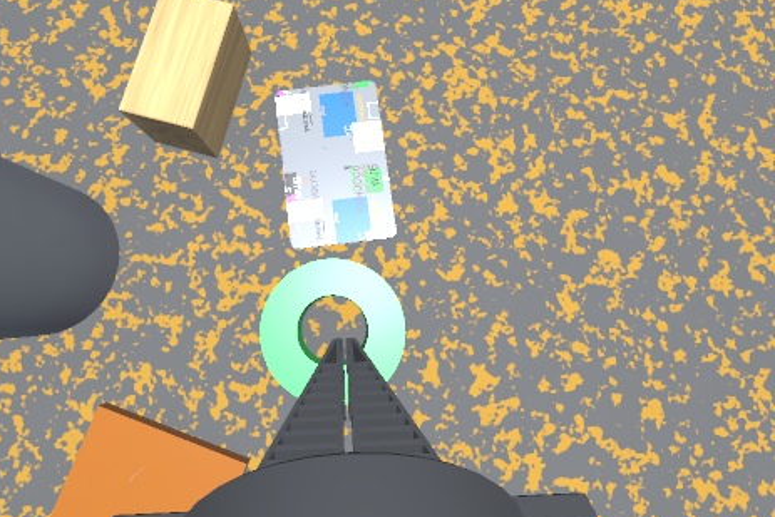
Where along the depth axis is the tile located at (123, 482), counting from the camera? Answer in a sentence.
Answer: The depth of the tile located at (123, 482) is 0.170 metres.
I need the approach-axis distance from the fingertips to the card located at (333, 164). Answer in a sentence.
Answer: Along the tool axis, the card located at (333, 164) sits beyond the tool tip by 0.090 metres.
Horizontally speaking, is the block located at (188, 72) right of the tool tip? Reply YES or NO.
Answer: NO
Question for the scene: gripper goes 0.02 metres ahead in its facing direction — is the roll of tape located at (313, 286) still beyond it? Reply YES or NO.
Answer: YES
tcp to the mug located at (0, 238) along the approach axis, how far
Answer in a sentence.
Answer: Projected onto the approach axis, the distance from the fingertips to the mug located at (0, 238) comes to 0.011 metres.
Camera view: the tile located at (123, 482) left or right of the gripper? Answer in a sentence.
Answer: The lateral correction needed for the tile located at (123, 482) is to the left.
